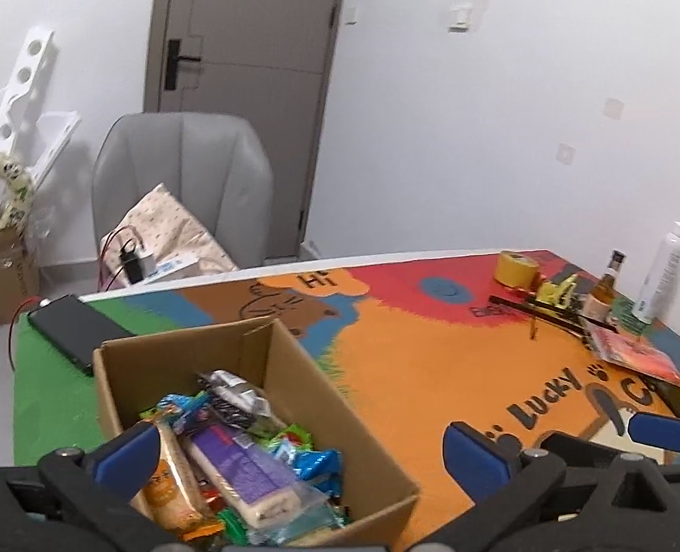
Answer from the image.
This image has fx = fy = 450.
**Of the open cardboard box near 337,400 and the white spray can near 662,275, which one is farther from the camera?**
The white spray can.

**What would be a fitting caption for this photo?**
Box of snacks on a painted table

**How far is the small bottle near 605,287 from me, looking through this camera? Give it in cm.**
72.9 cm.

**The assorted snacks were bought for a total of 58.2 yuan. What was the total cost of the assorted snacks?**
58.2 yuan

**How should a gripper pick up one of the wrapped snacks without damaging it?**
Grip it gently and lift slowly so the wrapper and contents aren't crushed.

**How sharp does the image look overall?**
Somewhat soft and grainy

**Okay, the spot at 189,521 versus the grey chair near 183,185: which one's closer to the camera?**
The spot at 189,521.

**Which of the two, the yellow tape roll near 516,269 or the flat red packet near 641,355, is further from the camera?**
The yellow tape roll.

